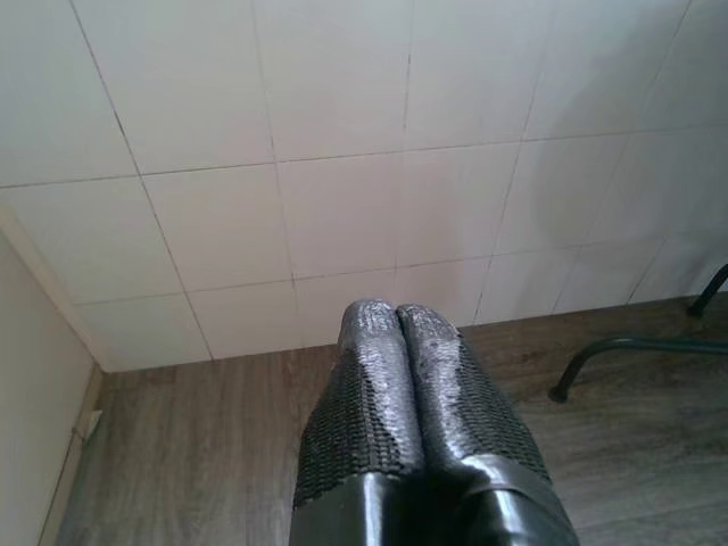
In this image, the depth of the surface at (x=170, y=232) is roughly 28.4 in.
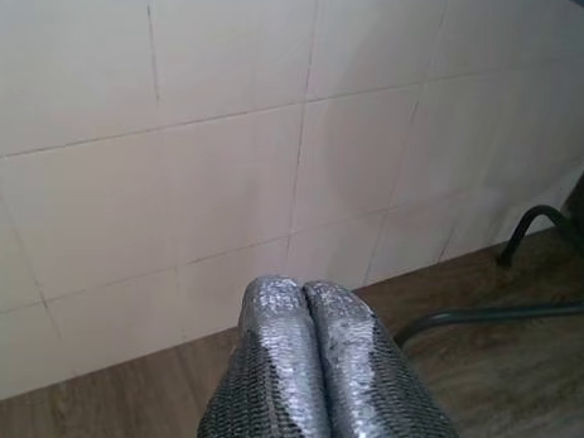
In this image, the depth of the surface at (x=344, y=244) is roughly 35.9 in.
